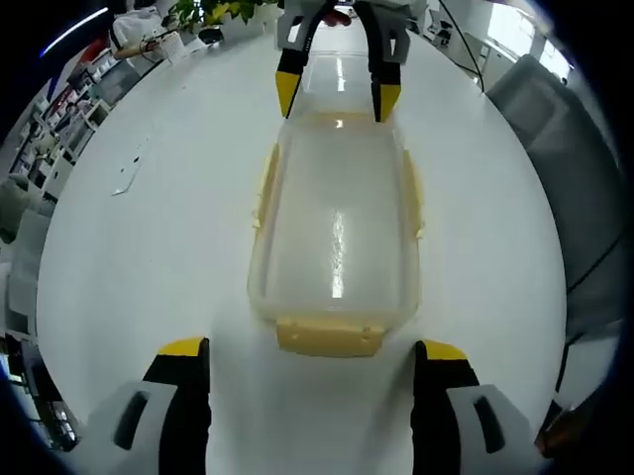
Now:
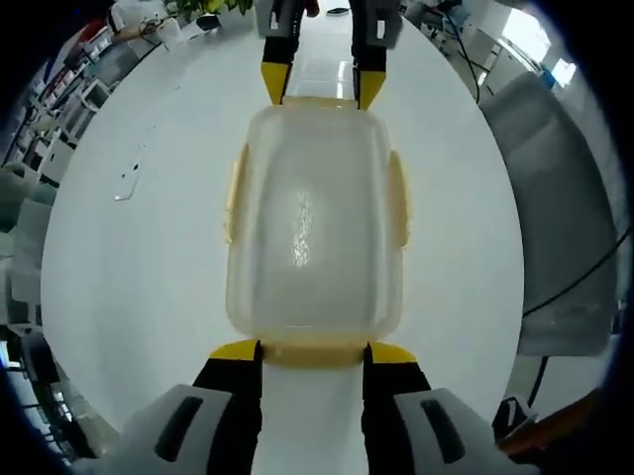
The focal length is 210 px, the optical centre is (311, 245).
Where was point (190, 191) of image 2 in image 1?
[196, 173]
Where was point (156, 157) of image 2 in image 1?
[158, 148]
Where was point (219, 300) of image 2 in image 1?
[231, 301]
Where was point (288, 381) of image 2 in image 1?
[335, 409]
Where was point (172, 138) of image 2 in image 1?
[177, 128]
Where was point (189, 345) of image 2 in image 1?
hidden
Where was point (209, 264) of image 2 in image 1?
[218, 254]
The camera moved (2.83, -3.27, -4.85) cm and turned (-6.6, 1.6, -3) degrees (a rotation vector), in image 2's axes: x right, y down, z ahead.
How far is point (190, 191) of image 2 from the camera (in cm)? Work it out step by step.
Same point in image 1: (196, 173)
Lens distortion: too large to triangulate
Estimated depth ≈ 21.0 cm
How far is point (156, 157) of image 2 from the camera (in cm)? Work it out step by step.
Same point in image 1: (158, 148)
Lens distortion: too large to triangulate
Estimated depth ≈ 22.9 cm
